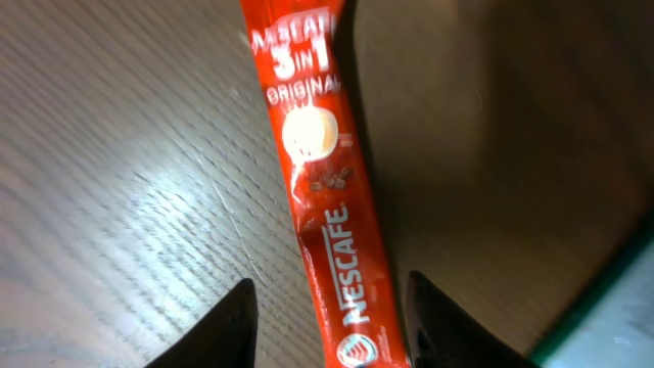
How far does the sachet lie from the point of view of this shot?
10.4 centimetres
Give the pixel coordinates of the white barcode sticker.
There isn't a white barcode sticker in this view.
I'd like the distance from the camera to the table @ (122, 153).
12.1 centimetres
